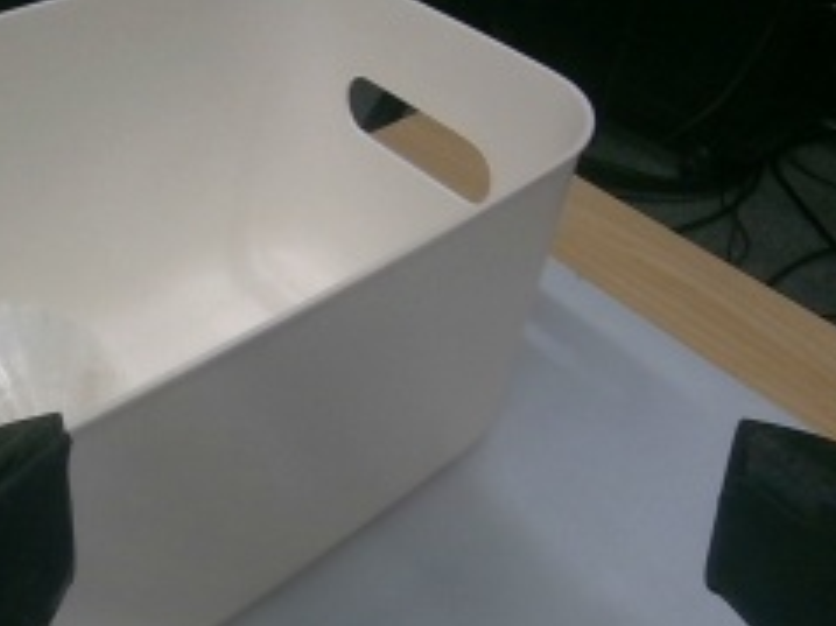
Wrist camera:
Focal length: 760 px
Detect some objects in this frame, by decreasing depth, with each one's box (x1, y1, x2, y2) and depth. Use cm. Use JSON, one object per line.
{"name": "black cable", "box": [577, 154, 721, 203], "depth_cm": 151.7}
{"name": "black cable", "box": [672, 168, 763, 266], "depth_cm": 151.1}

